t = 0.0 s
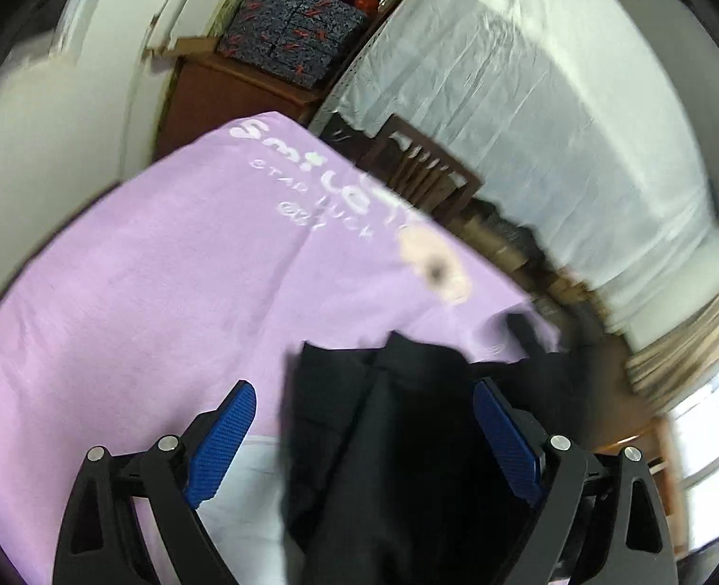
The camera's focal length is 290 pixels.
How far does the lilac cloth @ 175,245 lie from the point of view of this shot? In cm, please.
It's 20.3 centimeters away.
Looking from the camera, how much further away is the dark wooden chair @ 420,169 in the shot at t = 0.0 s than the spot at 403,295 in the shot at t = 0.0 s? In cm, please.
My estimate is 42.7 centimeters.
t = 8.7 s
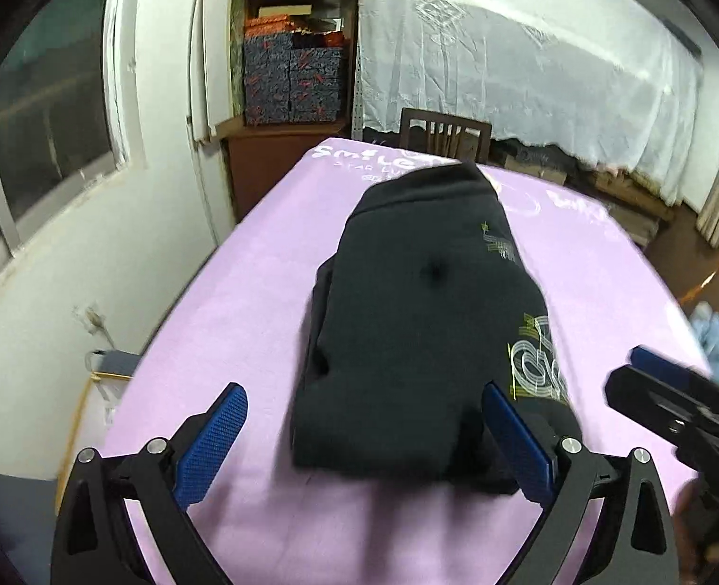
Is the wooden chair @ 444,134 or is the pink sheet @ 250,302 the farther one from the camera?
I think the wooden chair.
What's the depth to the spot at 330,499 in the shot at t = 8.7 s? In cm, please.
Around 16.0 centimeters.
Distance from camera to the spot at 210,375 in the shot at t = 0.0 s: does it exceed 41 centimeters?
No
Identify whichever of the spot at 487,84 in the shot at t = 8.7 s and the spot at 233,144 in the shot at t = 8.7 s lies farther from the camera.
The spot at 233,144 in the shot at t = 8.7 s, I'd say.
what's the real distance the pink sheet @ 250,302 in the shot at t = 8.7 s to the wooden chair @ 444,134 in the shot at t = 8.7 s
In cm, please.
95.0 centimeters
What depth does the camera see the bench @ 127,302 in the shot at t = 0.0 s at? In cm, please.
15.4 centimeters or so.
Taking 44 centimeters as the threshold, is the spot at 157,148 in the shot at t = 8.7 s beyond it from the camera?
Yes
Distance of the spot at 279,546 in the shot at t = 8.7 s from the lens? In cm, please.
13.1 centimeters, roughly.
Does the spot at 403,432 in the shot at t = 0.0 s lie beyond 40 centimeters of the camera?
No
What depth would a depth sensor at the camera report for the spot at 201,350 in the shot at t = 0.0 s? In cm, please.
17.3 centimeters, roughly.
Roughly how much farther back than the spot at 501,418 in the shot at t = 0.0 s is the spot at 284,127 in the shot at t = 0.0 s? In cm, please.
The spot at 284,127 in the shot at t = 0.0 s is 32.7 centimeters farther back.
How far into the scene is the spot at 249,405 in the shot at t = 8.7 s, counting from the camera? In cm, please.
The depth is 20.8 centimeters.
